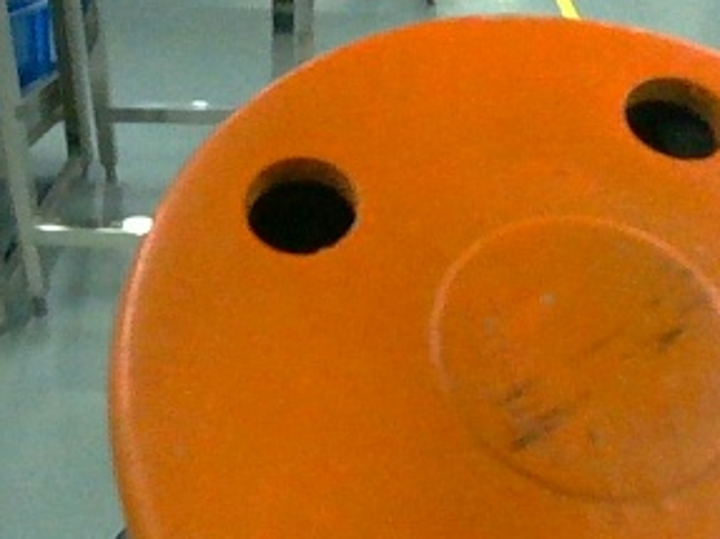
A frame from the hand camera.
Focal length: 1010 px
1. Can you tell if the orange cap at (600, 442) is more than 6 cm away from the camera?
yes
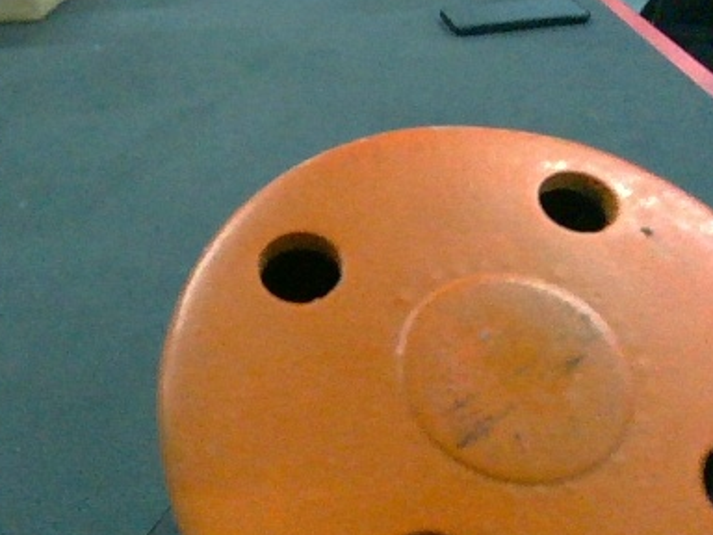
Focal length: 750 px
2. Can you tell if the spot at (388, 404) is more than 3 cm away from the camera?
yes
